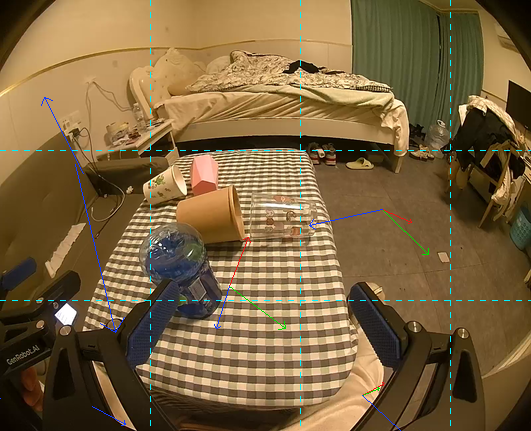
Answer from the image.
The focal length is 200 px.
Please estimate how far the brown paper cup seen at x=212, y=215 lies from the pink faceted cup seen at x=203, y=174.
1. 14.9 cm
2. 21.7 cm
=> 1
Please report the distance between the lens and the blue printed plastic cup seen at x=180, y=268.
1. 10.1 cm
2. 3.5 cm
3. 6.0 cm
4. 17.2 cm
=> 4
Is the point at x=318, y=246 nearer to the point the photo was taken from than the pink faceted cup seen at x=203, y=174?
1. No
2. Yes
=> 2
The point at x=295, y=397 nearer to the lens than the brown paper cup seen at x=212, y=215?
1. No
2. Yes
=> 2
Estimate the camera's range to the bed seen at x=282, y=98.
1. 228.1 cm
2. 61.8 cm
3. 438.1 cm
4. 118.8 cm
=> 4
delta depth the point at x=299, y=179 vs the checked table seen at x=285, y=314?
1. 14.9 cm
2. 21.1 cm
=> 2
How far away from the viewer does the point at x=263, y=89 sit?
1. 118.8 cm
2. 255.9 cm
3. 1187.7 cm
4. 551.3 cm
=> 1
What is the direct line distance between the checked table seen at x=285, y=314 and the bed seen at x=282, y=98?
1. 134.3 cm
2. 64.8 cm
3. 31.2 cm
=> 1
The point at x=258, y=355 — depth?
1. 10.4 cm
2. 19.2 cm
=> 2
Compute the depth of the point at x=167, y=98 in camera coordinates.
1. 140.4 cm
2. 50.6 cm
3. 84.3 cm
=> 1
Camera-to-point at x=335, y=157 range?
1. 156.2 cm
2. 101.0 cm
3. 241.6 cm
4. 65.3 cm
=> 1
